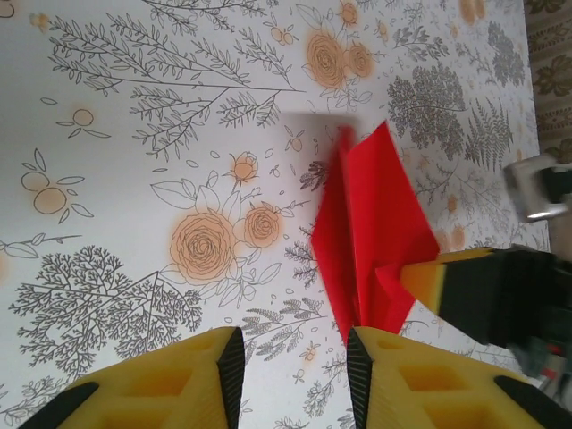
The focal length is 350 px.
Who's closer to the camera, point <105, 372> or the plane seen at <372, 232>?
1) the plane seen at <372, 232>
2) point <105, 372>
2)
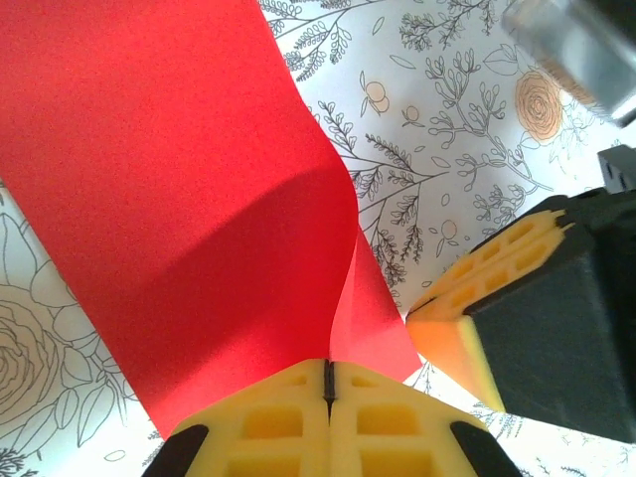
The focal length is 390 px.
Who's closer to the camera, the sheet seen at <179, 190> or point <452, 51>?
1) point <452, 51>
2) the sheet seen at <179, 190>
2)
